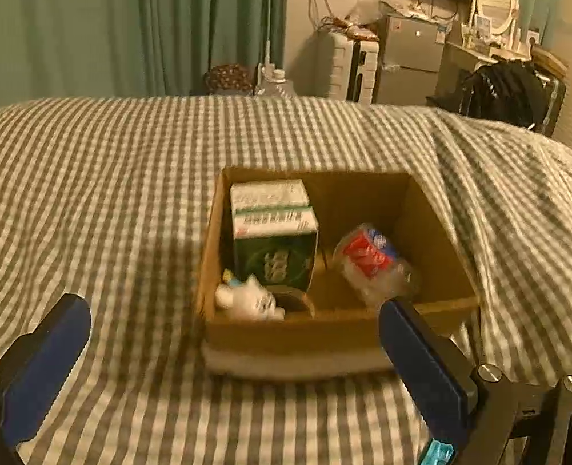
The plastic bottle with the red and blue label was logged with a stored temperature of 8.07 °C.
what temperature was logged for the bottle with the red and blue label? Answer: 8.07 °C
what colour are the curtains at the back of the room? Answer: green-teal
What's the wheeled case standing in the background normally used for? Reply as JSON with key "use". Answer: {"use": "carrying clothes and belongings when travelling"}
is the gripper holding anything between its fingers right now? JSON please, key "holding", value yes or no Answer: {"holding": "no"}
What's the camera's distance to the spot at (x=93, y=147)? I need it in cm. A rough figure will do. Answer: around 49 cm
